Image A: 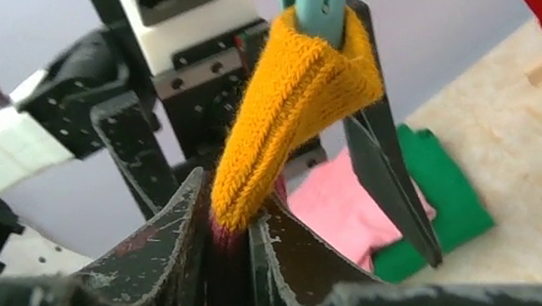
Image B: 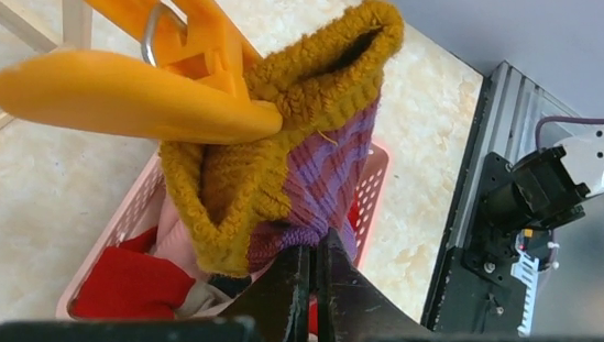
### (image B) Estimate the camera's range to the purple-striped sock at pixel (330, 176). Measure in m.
0.127

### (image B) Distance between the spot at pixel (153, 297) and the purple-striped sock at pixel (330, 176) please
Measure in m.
0.291

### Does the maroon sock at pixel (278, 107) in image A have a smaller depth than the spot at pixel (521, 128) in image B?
Yes.

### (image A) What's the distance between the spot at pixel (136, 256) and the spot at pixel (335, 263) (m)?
0.031

